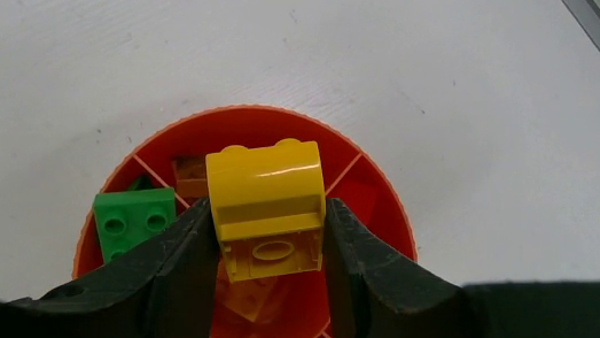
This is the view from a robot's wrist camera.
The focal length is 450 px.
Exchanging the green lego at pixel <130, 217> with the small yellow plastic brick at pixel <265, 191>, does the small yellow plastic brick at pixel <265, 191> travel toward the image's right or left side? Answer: Left.
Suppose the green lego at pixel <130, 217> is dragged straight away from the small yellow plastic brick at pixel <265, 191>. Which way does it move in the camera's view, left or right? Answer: Left.
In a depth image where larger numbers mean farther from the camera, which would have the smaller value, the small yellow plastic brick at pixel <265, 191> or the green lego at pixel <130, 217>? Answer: The small yellow plastic brick.
